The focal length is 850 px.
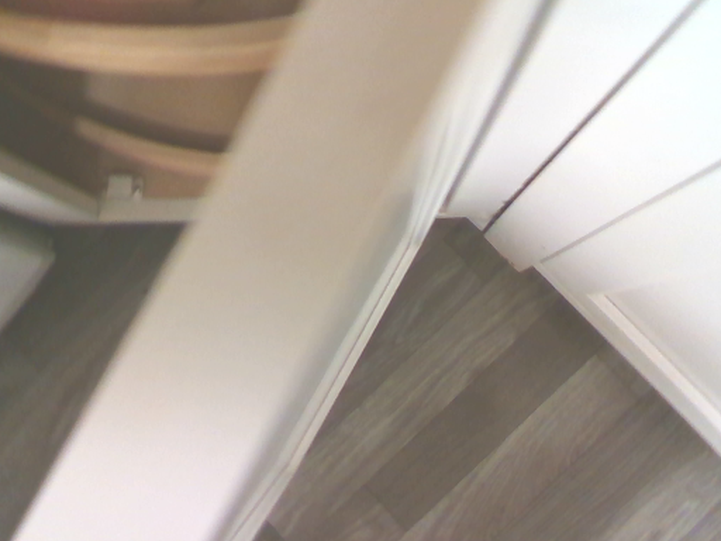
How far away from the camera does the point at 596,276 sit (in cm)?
70.6

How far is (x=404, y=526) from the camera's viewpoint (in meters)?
0.873

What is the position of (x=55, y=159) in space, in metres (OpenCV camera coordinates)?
(-0.288, -0.104, 0.802)

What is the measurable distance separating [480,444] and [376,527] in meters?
0.137

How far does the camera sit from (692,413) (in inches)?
31.05

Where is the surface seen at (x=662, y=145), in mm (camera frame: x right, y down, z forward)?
(147, -61, 427)

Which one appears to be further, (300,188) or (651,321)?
(651,321)

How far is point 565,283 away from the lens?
2.653ft

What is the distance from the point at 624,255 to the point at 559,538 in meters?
0.384

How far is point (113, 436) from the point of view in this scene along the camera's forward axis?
9.7 cm

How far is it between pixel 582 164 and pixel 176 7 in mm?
255

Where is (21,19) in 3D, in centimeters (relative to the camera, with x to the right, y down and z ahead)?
(-18.2, -13.5, 46.0)

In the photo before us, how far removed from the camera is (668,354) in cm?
73.5

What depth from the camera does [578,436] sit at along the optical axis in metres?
0.877

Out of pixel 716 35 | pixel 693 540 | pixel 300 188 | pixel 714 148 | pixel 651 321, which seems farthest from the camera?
pixel 693 540

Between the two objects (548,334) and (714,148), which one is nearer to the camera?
(714,148)

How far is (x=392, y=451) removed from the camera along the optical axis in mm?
879

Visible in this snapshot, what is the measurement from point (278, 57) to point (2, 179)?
0.271 m

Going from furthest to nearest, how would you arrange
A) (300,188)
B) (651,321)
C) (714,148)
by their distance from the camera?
(651,321), (714,148), (300,188)

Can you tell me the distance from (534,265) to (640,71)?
471 millimetres

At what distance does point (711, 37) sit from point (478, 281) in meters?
0.576

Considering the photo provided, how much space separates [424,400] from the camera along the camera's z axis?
0.882 metres

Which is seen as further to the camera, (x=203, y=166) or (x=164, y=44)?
(x=203, y=166)
